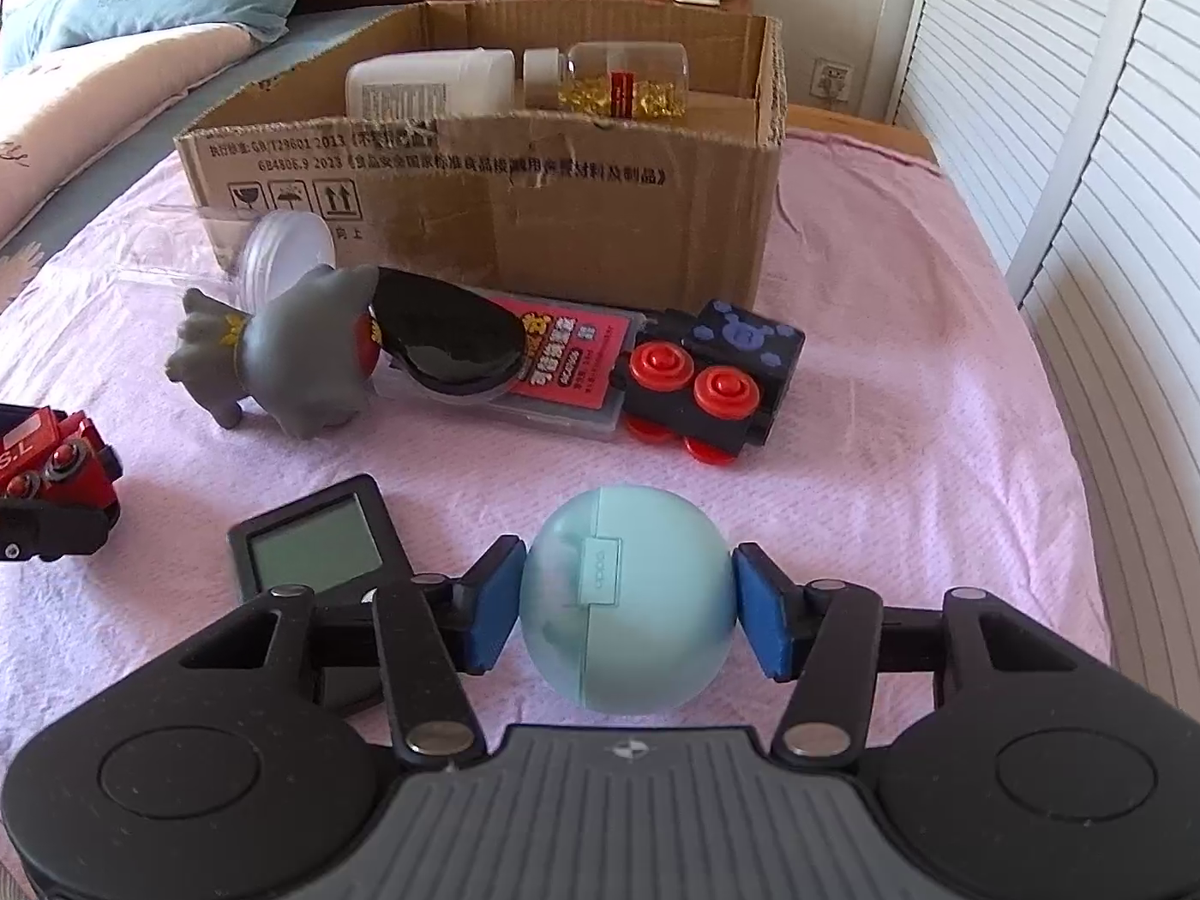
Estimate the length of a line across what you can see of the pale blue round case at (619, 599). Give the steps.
Actual size ≈ 4.3 cm
Opposite edges: (520, 594), (735, 606)
Apparent size = √((735 − 520)² + (606 − 594)²) = 215 px
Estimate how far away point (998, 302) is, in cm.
27.5
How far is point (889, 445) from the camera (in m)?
0.21
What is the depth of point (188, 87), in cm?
68.6
